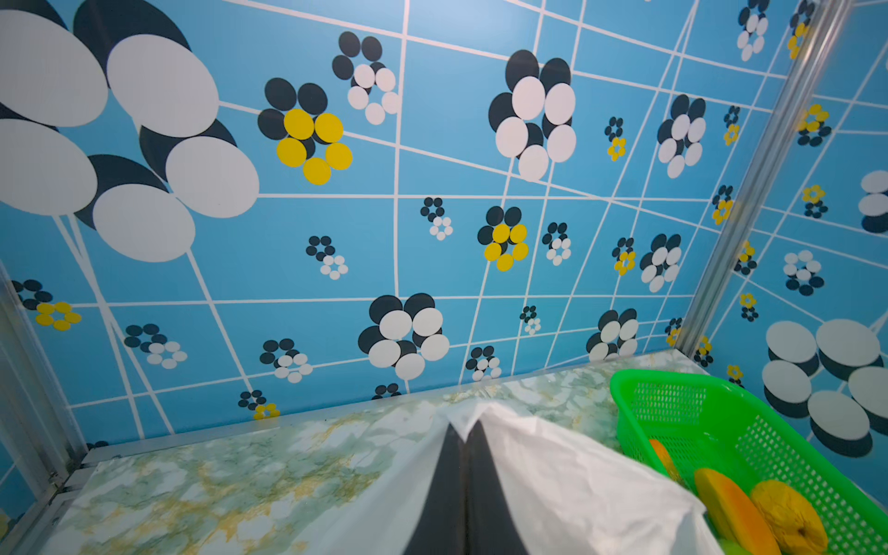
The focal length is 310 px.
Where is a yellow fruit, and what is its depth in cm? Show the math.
Location: (787, 511)
Endpoints: (771, 529), (811, 505)
Apparent size = √((811 − 771)² + (529 − 505)²) = 47 px
Physical size ≈ 5.8 cm
Distance from the camera = focal length × physical size / apparent size = 310 × 5.8 / 47 = 38.3 cm
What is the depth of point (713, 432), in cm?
55.4
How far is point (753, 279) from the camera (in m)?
0.691
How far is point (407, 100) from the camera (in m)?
0.414
